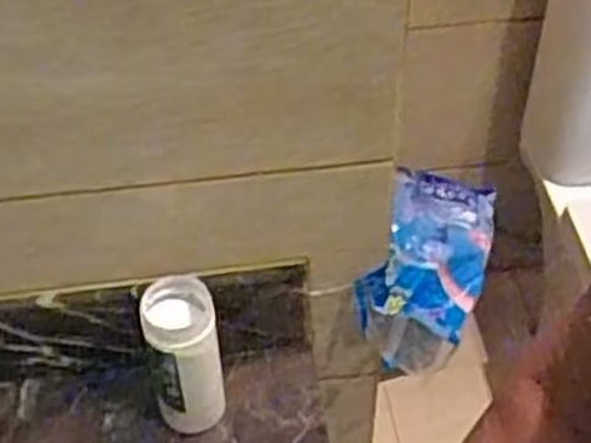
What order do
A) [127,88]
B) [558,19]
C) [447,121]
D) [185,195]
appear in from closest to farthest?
[127,88], [185,195], [558,19], [447,121]

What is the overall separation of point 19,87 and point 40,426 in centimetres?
32.4

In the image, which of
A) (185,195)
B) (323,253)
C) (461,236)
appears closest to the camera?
(185,195)

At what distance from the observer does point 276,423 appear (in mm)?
830

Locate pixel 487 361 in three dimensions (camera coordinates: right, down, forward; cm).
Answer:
(34.4, 25.0, 169.4)

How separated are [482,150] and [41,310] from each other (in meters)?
1.058

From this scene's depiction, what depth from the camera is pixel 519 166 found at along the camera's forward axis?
1625mm

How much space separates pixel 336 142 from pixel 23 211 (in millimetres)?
252

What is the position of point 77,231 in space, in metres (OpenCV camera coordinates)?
(-0.176, 0.008, 0.749)

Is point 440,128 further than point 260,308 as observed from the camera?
Yes

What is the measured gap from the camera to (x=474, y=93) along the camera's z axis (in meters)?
1.554

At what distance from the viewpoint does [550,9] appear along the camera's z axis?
54.74 inches

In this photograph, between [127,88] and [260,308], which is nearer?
[127,88]

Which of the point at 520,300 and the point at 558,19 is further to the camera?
the point at 520,300

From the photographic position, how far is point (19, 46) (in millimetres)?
626

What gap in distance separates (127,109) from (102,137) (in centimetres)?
3.2

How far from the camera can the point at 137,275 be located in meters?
0.793

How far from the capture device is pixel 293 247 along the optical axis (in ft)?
2.636

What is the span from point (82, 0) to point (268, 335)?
38.3 cm

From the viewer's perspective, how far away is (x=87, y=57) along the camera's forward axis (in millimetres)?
640

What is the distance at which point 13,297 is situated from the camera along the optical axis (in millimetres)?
789

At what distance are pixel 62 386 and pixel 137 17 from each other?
0.383m

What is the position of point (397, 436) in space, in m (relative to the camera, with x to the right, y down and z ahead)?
(0.164, 0.346, 1.529)
